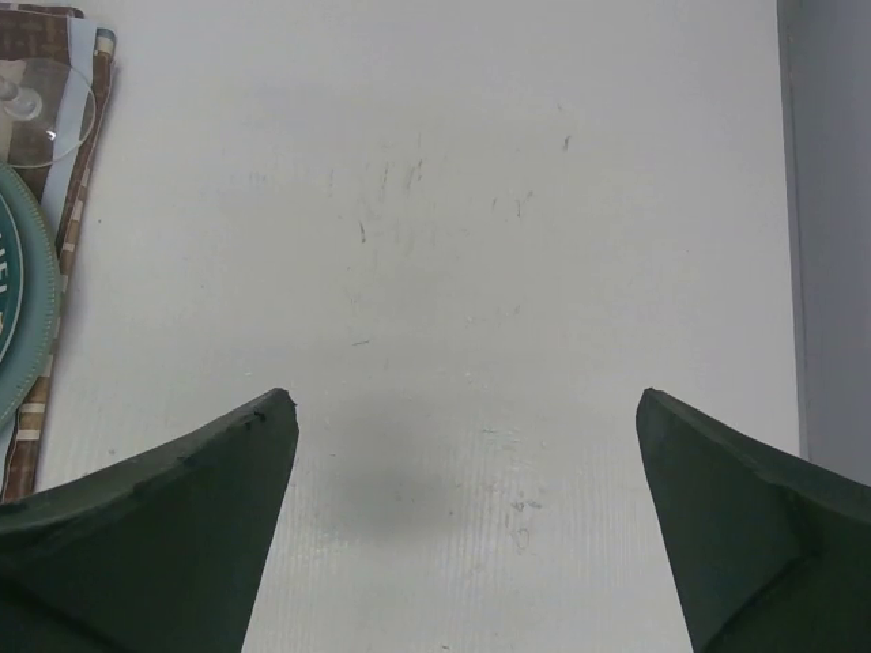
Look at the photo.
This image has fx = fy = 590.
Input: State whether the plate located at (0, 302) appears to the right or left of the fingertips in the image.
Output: Left.
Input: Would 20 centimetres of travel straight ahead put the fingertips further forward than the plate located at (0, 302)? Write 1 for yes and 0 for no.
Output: 1
